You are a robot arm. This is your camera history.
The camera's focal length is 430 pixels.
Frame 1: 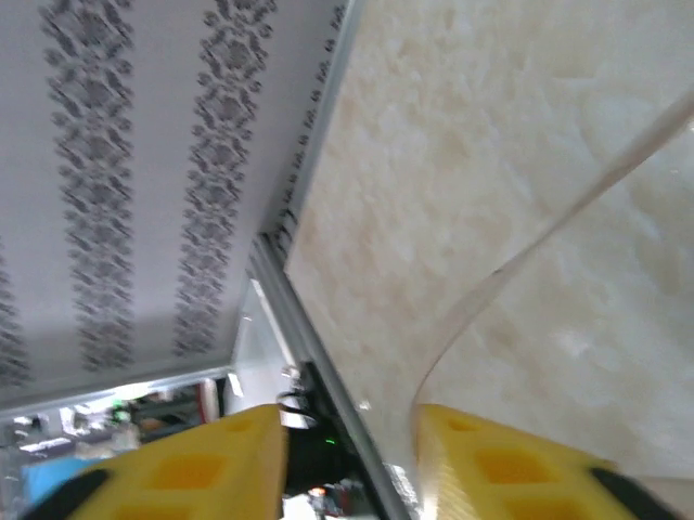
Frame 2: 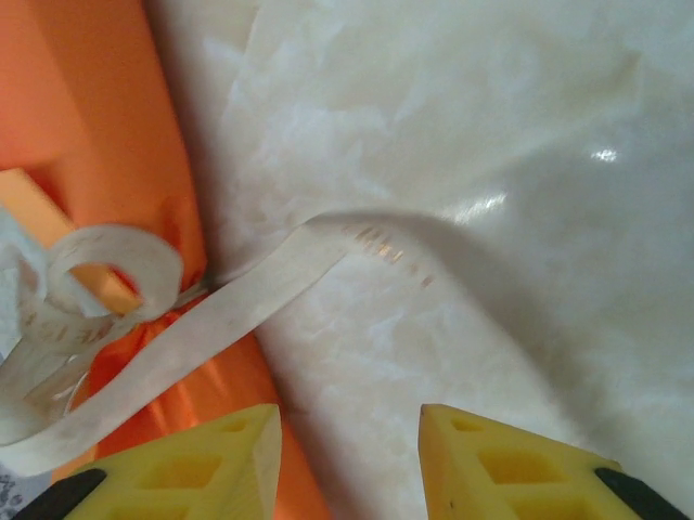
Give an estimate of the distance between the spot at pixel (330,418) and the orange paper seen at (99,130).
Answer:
The distance is about 6.8 inches.
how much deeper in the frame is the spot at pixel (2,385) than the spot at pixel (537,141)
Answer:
Approximately 2.0 inches.
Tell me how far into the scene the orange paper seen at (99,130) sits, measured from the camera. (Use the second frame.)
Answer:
About 6.7 inches from the camera.
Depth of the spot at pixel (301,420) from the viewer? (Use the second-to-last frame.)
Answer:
19.9 inches.
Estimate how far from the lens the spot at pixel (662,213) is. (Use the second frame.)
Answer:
4.7 inches, roughly.
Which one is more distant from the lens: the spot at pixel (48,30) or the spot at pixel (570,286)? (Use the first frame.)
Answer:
That would be the spot at pixel (48,30).
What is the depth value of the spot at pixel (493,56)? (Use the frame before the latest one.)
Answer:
It's roughly 10.1 inches from the lens.
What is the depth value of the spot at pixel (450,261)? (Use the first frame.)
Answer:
11.8 inches.
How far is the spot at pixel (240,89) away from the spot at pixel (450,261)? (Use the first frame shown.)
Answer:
Estimated: 12.7 inches.
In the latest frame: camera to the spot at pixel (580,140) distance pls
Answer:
The camera is 4.9 inches from the spot at pixel (580,140).
